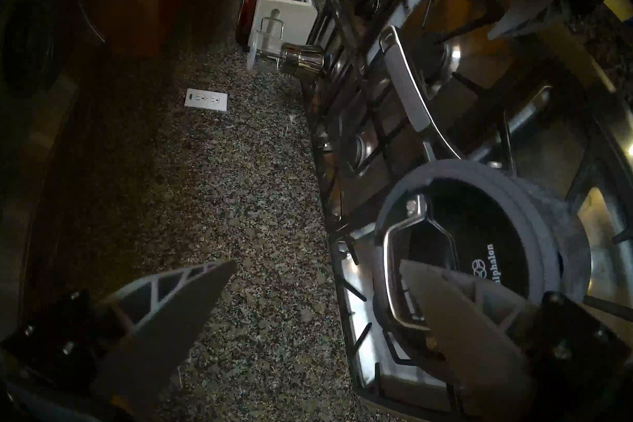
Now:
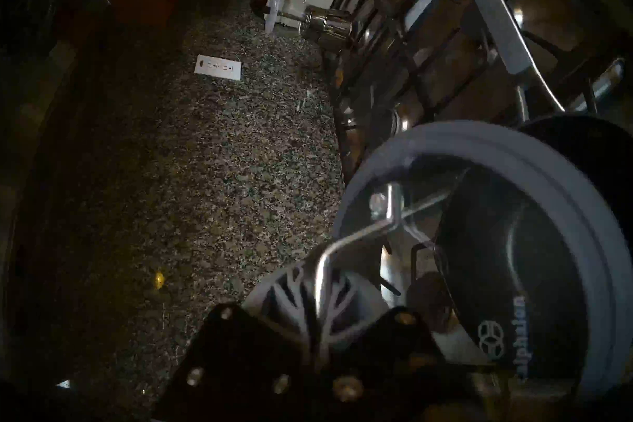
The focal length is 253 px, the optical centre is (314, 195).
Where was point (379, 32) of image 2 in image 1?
[347, 66]
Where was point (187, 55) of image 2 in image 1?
[177, 89]
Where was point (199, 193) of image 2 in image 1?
[191, 216]
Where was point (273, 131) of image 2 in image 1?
[258, 157]
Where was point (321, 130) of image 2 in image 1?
[301, 153]
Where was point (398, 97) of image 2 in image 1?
[362, 126]
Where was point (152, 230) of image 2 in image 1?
[150, 250]
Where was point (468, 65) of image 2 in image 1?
hidden
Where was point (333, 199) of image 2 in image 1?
[313, 216]
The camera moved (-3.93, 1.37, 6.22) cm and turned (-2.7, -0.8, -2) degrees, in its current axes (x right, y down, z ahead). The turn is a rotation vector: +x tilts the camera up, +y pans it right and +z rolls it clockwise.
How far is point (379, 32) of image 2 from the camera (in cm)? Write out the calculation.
Match in image 1: (347, 66)
Lens distortion: too large to triangulate
Depth by eye ≈ 44.0 cm
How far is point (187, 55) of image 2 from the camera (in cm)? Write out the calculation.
Match in image 1: (177, 89)
Lens distortion: too large to triangulate
Depth by eye ≈ 59.3 cm
